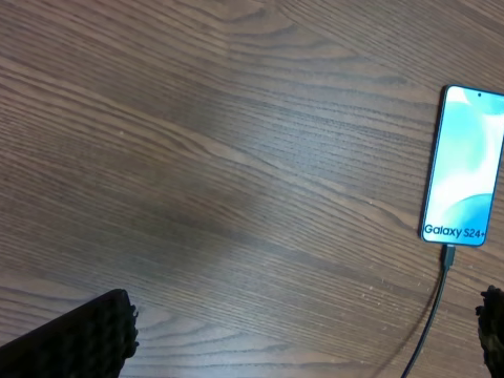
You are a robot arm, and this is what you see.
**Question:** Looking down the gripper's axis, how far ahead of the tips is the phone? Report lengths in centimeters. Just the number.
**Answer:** 24.8

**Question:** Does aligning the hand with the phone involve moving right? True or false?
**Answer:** True

